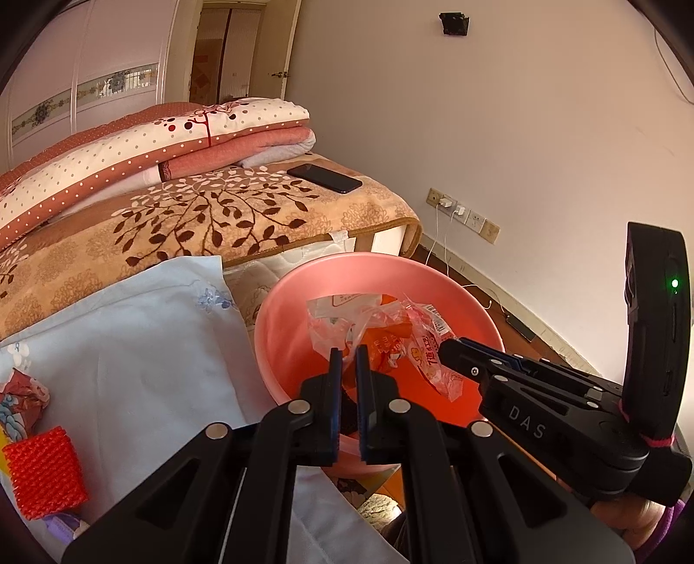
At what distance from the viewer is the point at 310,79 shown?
168.0 centimetres

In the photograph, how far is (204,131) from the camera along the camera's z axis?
406 mm

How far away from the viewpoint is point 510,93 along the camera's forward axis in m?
0.76

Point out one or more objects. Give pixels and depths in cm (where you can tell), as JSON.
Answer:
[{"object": "red foam net", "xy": [41, 473]}, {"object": "dark phone", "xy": [324, 178], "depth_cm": 50.4}, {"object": "light blue cloth", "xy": [130, 339], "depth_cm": 19.4}, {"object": "crumpled wrapper", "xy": [20, 399]}, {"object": "pink plastic basin", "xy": [278, 304], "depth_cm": 23.6}, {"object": "barcode", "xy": [436, 319]}]

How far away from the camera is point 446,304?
0.944 ft

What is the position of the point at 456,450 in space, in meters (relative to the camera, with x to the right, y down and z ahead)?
(0.032, 0.048, 0.063)

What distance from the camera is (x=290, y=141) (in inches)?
22.36

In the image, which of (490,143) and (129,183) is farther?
(490,143)

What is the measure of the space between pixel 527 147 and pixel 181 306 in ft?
4.09

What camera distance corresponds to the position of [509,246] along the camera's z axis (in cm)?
104.4

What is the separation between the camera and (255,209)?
39.0 centimetres

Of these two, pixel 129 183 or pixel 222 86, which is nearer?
pixel 129 183

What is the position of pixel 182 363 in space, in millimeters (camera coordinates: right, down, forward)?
(-143, 67, 193)

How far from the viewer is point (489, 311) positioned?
1.07 m

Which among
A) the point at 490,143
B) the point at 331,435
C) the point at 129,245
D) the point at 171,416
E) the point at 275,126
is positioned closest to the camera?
the point at 331,435

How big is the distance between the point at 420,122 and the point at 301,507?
1508 mm

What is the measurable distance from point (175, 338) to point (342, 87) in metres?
1.91

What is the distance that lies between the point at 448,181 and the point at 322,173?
911 mm
